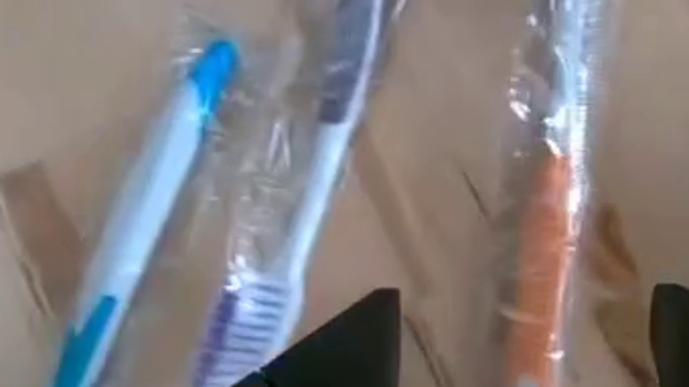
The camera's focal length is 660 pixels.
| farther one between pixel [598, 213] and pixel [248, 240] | Pixel [248, 240] |
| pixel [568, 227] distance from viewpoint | 14 centimeters |
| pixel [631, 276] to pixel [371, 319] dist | 7 centimeters |
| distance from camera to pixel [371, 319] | 9 centimeters |
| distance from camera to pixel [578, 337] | 14 centimeters |
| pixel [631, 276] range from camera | 13 centimeters |
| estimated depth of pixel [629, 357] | 14 centimeters |
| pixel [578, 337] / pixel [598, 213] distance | 3 centimeters |
